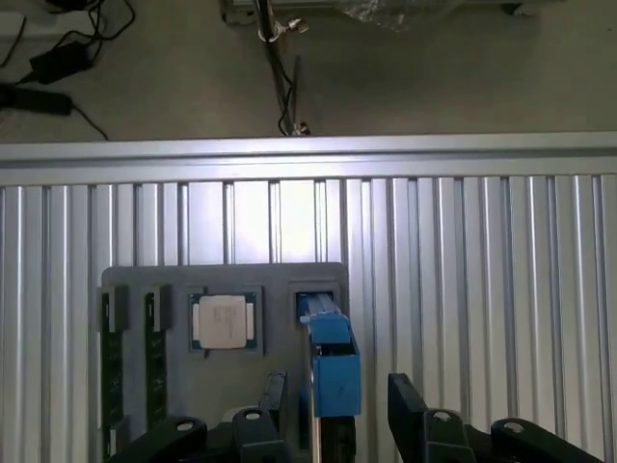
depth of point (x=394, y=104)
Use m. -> roughly 1.157 m
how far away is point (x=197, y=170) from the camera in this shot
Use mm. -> roughly 326 mm
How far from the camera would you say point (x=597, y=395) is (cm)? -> roughly 31.6 cm
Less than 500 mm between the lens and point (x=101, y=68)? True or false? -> false
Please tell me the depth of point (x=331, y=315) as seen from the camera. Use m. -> roughly 0.177 m
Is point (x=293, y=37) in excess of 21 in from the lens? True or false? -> true
